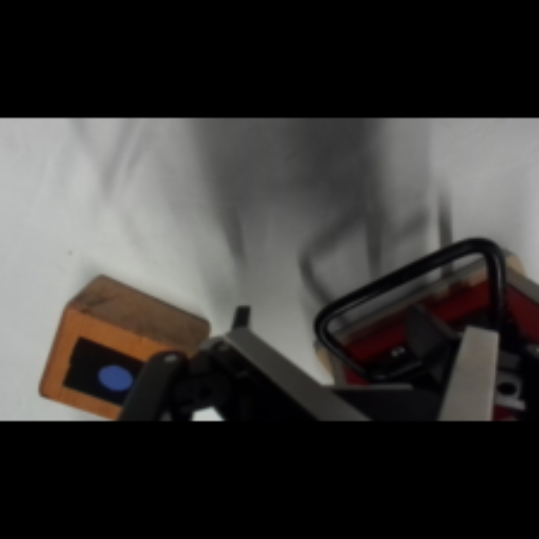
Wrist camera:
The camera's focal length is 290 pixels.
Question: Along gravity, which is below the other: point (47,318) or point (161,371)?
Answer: It's point (47,318).

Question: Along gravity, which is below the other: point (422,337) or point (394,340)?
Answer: It's point (394,340).

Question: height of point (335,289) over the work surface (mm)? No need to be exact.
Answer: It's 0 mm up.

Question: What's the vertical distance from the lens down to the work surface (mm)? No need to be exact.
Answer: The camera is at 185 mm.

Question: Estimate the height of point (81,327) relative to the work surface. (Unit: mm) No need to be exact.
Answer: Its height is 37 mm.

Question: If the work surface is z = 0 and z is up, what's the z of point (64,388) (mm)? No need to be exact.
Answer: It's 38 mm up.

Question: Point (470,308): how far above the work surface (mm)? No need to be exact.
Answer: Its height is 28 mm.

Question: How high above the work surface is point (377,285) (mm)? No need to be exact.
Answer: Its height is 48 mm.

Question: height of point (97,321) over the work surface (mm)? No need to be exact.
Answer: Its height is 37 mm.

